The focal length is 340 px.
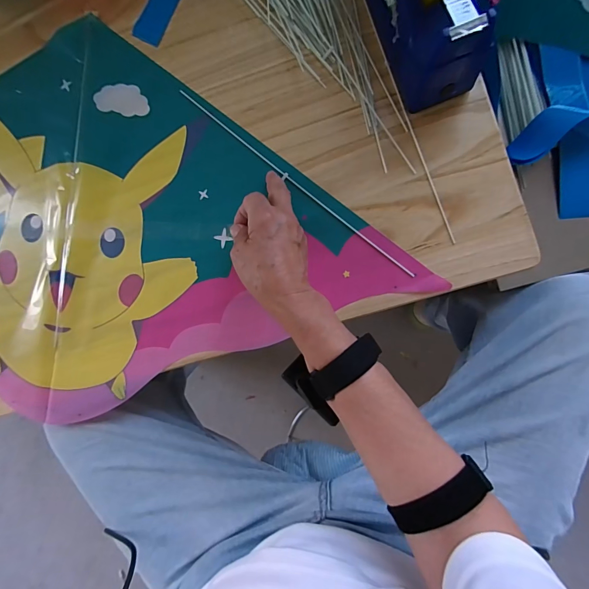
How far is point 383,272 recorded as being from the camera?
0.382 metres

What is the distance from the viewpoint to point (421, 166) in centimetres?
37.5

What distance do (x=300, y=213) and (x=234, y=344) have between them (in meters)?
0.175

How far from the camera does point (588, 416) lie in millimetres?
336

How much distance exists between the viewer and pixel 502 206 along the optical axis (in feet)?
1.185

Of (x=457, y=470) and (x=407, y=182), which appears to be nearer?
(x=457, y=470)

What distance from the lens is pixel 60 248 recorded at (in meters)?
0.439

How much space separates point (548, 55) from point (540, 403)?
0.386 meters

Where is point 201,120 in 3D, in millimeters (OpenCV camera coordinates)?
(-113, -212, 415)

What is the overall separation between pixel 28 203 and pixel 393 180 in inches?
18.27

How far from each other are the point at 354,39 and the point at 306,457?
1.822 feet

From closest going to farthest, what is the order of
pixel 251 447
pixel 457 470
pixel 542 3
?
1. pixel 457 470
2. pixel 542 3
3. pixel 251 447

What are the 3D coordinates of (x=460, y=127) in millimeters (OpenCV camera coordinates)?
(181, -182, 372)

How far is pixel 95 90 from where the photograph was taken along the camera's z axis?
16.74 inches

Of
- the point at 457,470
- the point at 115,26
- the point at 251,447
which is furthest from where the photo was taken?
the point at 251,447

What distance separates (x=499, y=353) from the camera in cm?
38.7

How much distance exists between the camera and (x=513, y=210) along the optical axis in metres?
0.360

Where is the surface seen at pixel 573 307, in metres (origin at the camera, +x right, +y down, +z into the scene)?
(0.290, 0.014, 0.355)

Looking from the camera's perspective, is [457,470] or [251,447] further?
[251,447]

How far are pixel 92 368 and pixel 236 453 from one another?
21.7 centimetres

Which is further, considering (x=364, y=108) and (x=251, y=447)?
(x=251, y=447)

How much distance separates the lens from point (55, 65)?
0.437 meters

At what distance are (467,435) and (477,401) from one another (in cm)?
3.8
